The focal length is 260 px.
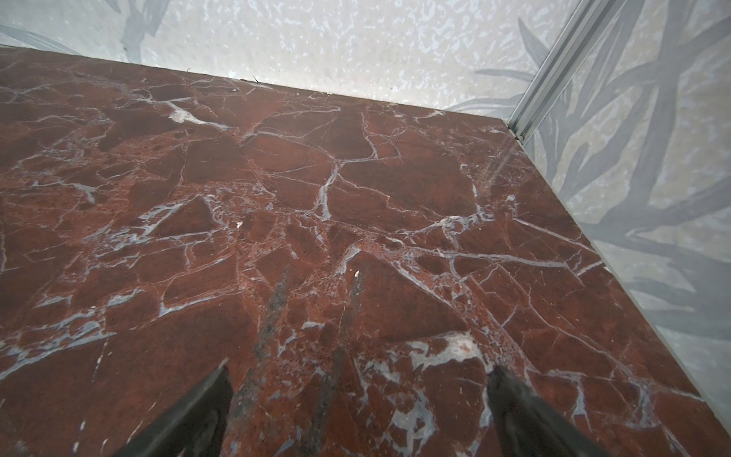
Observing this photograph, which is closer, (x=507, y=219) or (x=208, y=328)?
(x=208, y=328)

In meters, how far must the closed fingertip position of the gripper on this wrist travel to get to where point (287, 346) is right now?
0.081

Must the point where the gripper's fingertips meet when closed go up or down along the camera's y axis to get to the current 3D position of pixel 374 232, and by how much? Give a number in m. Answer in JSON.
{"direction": "up", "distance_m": 0.048}

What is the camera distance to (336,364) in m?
0.159

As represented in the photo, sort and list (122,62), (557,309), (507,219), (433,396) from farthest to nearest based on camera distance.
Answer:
(122,62)
(507,219)
(557,309)
(433,396)

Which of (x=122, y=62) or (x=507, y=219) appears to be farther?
(x=122, y=62)

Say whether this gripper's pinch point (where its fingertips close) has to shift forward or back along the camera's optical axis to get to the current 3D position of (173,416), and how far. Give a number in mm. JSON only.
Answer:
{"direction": "back", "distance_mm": 25}

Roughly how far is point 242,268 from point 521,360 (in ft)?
0.680

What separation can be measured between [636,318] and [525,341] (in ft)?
0.382

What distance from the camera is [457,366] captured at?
6.68 inches

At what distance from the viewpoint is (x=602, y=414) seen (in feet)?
0.545

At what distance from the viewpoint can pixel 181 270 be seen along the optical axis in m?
0.179

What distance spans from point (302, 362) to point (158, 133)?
0.844 feet

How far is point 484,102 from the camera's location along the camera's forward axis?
0.431 meters

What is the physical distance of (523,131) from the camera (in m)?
0.437

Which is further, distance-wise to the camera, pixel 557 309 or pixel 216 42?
pixel 216 42

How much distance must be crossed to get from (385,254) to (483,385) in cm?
10.6

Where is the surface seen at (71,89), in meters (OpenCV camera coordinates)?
(-0.312, -0.143, 0.279)

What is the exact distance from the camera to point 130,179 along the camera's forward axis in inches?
8.61

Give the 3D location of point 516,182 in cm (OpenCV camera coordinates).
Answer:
(19.3, -5.4, 31.0)

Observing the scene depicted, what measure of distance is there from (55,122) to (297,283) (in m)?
0.285

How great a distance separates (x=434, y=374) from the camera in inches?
6.47

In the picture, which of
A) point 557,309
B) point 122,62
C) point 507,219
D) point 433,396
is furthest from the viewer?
point 122,62

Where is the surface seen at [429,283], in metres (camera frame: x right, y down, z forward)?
(0.058, 0.039, 0.205)

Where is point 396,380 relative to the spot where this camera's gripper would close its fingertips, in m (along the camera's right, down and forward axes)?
(0.024, 0.036, 0.064)

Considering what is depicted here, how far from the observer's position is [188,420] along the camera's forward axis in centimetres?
7.1

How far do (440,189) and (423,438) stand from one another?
0.208 meters
